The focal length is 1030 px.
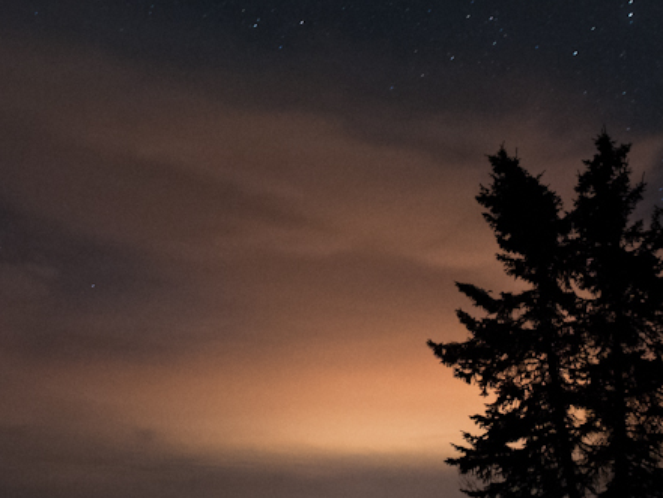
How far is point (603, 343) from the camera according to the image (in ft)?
97.3

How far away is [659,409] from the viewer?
29.3 m

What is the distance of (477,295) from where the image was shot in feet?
101

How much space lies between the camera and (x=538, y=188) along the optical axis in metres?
30.9

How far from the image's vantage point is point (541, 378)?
95.4 feet

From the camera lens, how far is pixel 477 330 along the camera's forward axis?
29719 mm
